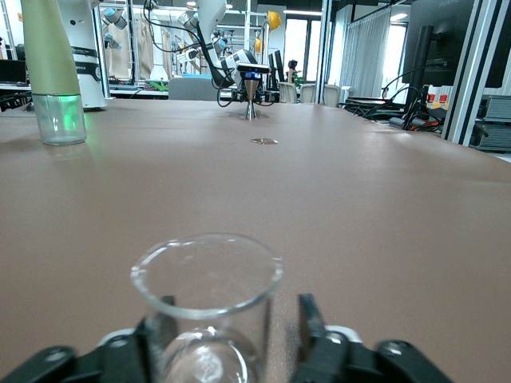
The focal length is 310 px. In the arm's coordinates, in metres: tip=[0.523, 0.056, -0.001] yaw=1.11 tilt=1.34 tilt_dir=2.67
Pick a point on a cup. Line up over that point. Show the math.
Cup: pixel (206, 285)
Spot straight below the gripper: (236, 311)
Gap right in the image: about -0.021 m
Gap up in the image: about 0.029 m
Image right, in the arm's axes = (cos(yaw), sin(yaw)) = (cos(1.11), sin(1.11)) = (0.445, 0.896)
Image up, in the arm's axes = (-sin(yaw), cos(yaw)) = (-0.896, 0.445)
Move = gap right * image right + gap up * image up = -0.021 * (0.445, 0.896) + 0.029 * (-0.896, 0.445) = (-0.035, -0.006) m
Goal = tip + move = (0.523, 0.056) + (-0.035, -0.006) = (0.488, 0.050) m
Distance to move = sqrt((-0.035)^2 + (-0.006)^2) = 0.036 m
Lined up before moving (within 0.02 m)? 0.036 >= 0.02, so no
